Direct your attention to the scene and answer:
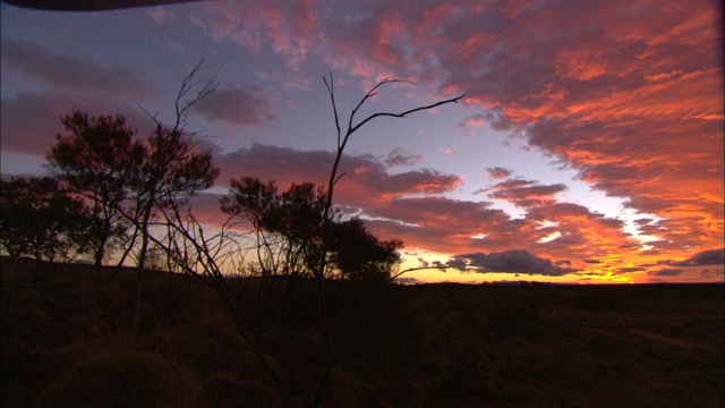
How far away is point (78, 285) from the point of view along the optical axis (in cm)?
1210

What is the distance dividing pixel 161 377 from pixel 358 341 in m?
4.57

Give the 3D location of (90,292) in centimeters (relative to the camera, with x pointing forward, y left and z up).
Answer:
(1032, 702, -229)

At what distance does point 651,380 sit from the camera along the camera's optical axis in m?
8.94

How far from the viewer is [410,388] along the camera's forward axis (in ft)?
23.7

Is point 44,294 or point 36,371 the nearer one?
point 36,371

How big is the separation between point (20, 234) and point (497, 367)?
17229 millimetres

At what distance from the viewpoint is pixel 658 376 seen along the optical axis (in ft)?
30.3

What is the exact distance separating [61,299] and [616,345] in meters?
15.1

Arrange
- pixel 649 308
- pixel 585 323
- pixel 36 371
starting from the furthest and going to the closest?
1. pixel 649 308
2. pixel 585 323
3. pixel 36 371

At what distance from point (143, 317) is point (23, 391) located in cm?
316

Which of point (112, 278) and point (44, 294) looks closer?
point (44, 294)

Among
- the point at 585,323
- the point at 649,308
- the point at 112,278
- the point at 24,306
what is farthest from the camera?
the point at 649,308

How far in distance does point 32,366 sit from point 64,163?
10691mm

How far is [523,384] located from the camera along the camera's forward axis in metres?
8.44

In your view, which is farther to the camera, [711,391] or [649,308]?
[649,308]

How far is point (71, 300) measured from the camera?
973cm

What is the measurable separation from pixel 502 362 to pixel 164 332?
7.44m

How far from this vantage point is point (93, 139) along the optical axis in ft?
44.5

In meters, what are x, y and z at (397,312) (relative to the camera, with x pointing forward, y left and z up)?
(9.93, -0.86, -2.68)

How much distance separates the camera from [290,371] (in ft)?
21.5

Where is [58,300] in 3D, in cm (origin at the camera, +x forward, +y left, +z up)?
(936, 711, -226)

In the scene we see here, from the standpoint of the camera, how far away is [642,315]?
729 inches
